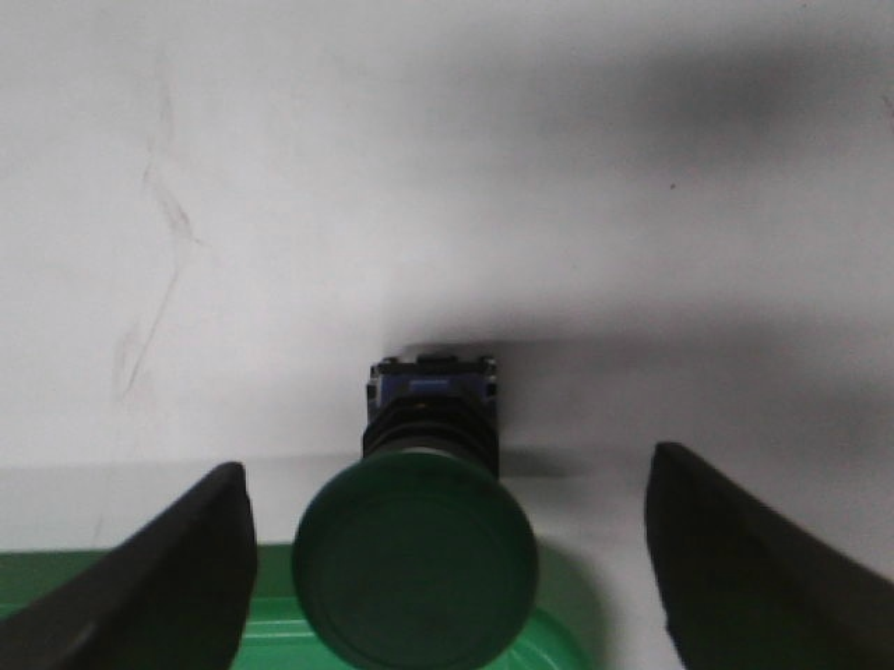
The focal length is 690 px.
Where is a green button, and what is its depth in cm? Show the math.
Position in the image: (414, 559)
Edge pixels: (294, 561), (535, 561)
Span in the image = 535 - 294 = 241 px
Real span ~ 3.7 cm
Distance from the camera = focal length * real span / span in the image = 690 * 3.7 / 241 = 10.6 cm
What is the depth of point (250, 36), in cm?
16.7
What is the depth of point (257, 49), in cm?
16.7
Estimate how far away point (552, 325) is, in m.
0.175
